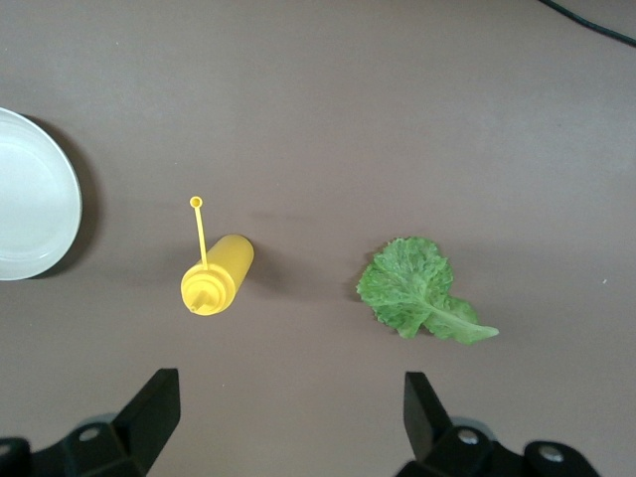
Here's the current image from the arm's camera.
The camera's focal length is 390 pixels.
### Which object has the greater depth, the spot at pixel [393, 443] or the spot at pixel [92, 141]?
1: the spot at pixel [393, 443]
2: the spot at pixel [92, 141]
1

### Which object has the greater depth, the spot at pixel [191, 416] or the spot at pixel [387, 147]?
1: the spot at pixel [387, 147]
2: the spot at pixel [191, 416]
2

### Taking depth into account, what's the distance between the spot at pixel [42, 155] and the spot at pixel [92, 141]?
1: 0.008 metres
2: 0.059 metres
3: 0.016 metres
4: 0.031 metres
2

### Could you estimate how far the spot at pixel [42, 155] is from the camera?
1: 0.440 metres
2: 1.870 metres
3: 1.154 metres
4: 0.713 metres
1

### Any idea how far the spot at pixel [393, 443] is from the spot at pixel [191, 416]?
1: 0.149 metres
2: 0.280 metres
2

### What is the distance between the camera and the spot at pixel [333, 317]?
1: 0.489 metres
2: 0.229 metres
1

